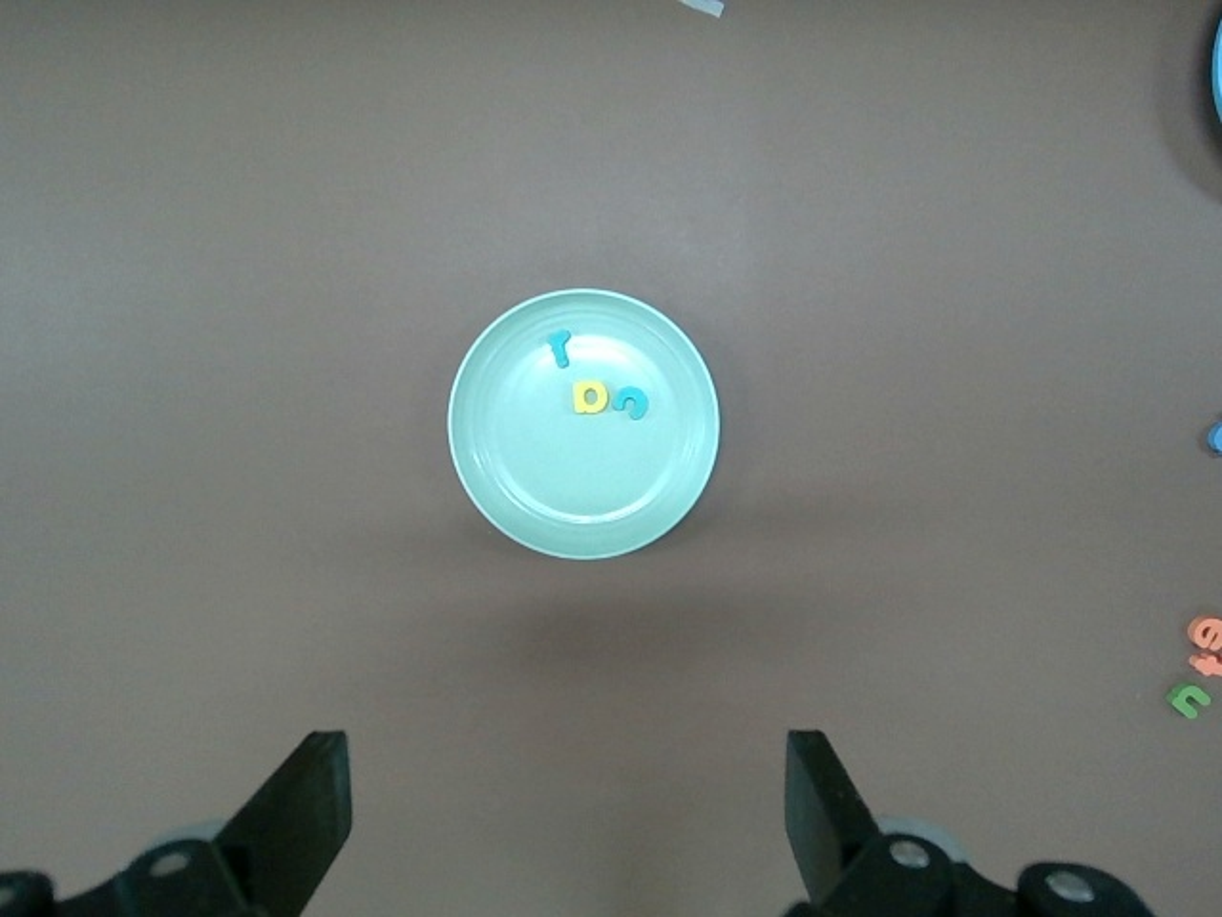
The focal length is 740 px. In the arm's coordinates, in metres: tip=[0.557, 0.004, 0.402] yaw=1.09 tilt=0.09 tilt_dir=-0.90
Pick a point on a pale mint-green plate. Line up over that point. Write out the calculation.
Pale mint-green plate: pixel (583, 482)
Where the gripper would land: (622, 460)
Offset right in the picture ~ -0.030 m
Offset up in the picture ~ -0.017 m
Picture right, in the arm's axes = (cos(yaw), sin(yaw)) = (cos(1.09), sin(1.09)) = (0.462, 0.887)
Picture up, in the arm's axes = (-sin(yaw), cos(yaw)) = (-0.887, 0.462)
Move = offset right * picture right + offset up * picture up = -0.030 * (0.462, 0.887) + (-0.017) * (-0.887, 0.462) = (0.001, -0.034) m
Goal = tip + move = (0.557, 0.004) + (0.001, -0.034) = (0.558, -0.030) m
Length of the move = sqrt(0.001**2 + (-0.034)**2) = 0.034 m
Lined up before moving (within 0.02 m)? 0.034 >= 0.02, so no
